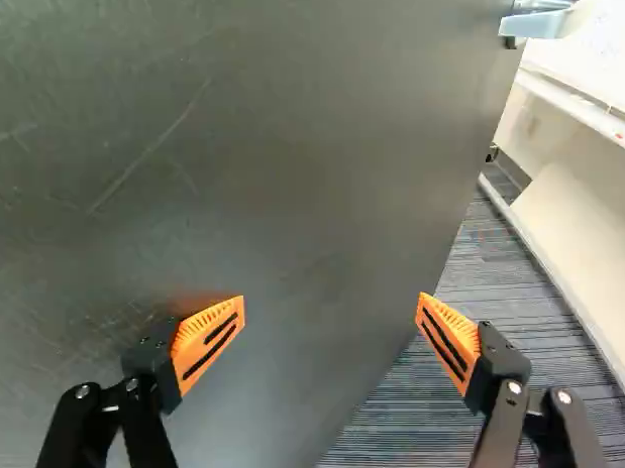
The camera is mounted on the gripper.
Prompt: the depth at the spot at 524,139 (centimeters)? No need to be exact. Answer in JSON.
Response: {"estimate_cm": 143}

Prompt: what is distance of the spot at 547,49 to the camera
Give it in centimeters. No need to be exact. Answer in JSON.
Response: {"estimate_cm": 89}

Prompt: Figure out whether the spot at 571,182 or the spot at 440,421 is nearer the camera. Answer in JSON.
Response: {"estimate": "spot at 440,421"}

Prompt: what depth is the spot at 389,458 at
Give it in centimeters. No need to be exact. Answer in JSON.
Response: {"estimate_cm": 70}

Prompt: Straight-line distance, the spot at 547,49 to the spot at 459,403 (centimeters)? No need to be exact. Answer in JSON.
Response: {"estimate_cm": 136}

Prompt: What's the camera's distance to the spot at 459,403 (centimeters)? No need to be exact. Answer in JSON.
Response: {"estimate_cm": 77}

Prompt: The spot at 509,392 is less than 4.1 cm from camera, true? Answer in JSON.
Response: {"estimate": false}

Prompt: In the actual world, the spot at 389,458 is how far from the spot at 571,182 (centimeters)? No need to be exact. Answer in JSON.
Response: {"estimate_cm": 130}

